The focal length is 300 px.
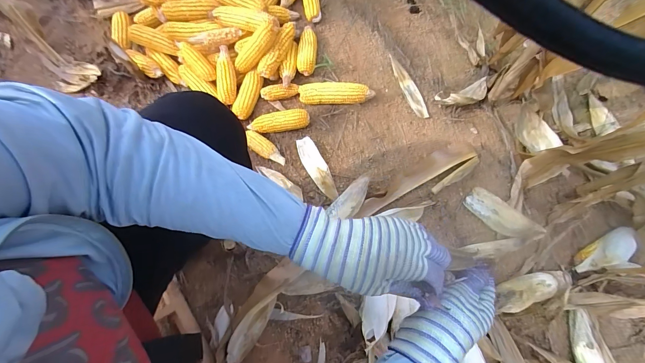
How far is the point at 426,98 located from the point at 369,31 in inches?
10.39

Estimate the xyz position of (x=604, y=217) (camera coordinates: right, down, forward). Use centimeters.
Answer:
(68.7, 8.8, 74.2)

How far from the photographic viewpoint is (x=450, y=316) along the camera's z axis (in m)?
0.290

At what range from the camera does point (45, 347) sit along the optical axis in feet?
0.630

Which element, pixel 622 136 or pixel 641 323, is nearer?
pixel 622 136

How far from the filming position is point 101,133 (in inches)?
9.52

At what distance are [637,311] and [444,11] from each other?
0.860 m

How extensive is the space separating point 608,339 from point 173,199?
865 millimetres

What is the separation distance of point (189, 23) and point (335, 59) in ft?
1.290

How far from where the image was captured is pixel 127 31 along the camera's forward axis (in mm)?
792

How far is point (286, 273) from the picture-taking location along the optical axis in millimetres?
688

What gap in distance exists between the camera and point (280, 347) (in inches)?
26.02

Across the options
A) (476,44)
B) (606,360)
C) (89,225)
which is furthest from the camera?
(476,44)

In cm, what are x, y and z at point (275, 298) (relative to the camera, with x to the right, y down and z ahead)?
(-10.1, 25.3, 65.8)

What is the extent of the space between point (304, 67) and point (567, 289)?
2.604 feet

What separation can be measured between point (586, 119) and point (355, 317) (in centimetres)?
81.8

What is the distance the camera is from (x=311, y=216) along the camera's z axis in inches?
11.61

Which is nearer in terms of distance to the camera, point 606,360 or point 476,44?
point 606,360

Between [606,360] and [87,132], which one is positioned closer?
[87,132]

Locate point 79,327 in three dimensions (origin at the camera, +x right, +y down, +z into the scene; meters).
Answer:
(-0.173, 0.104, 0.216)

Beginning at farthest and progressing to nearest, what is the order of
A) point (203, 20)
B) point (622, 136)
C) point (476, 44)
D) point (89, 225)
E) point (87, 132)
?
point (476, 44)
point (203, 20)
point (622, 136)
point (89, 225)
point (87, 132)

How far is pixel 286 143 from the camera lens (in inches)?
31.88

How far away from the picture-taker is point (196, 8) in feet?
2.623
